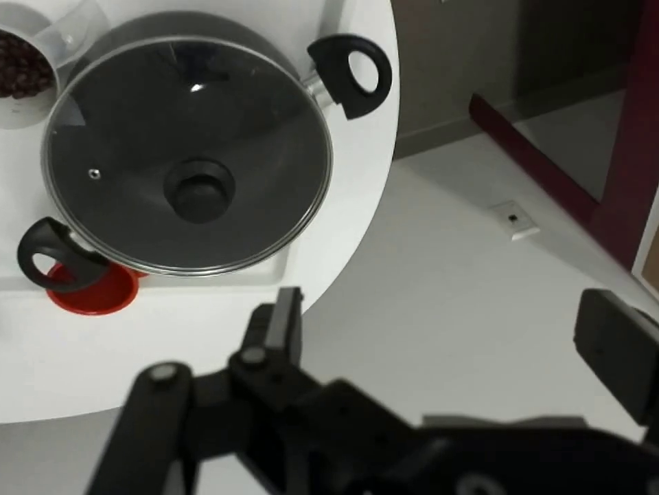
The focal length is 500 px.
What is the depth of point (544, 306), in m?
0.95
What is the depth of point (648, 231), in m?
0.92
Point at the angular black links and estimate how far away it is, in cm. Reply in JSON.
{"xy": [152, 427], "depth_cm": 9.0}
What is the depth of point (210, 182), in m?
0.41
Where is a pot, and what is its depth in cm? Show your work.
Pixel: (187, 155)
Edge pixels: (43, 139), (329, 181)
Span in the image = √((329 - 43)² + (181 - 139)²) = 289 px
Actual span ≈ 23.7 cm
Distance = focal length × actual span / span in the image = 500 × 23.7 / 289 = 41.0 cm
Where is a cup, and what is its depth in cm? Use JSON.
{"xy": [108, 295], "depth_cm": 56.8}
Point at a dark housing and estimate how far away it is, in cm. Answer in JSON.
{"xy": [452, 457], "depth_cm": 7.7}
